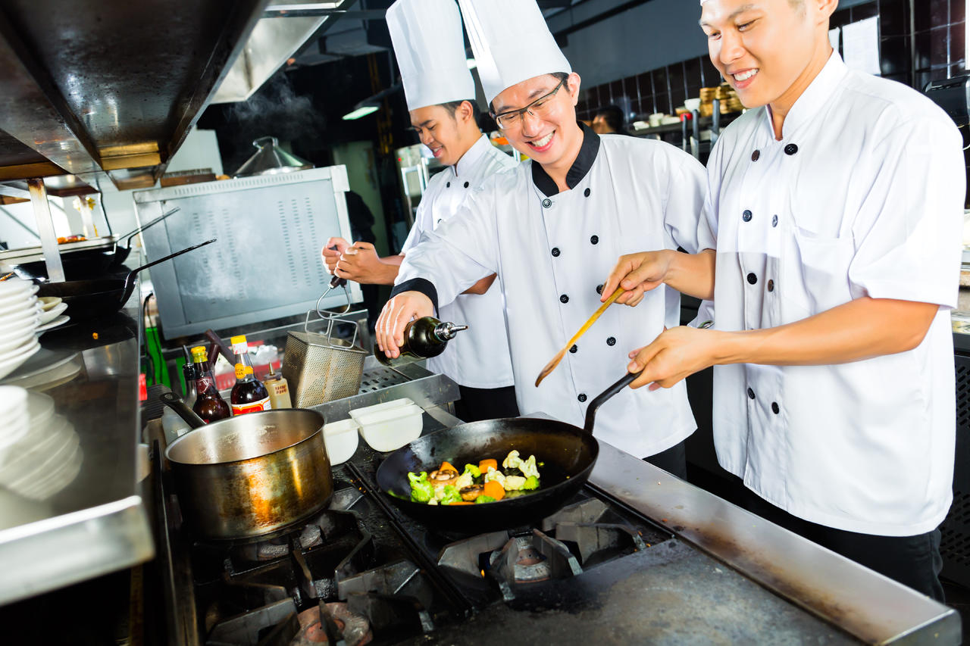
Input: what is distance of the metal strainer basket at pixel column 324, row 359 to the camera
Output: Close to 1.943 m.
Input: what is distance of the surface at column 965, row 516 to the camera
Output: Close to 2.107 m.
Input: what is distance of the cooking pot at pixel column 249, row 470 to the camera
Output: Close to 1.271 m.
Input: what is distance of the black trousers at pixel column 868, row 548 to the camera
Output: Close to 1.531 m.
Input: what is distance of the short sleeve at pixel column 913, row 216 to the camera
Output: Close to 1.364 m.
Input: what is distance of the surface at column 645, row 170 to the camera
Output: Close to 1.922 m.
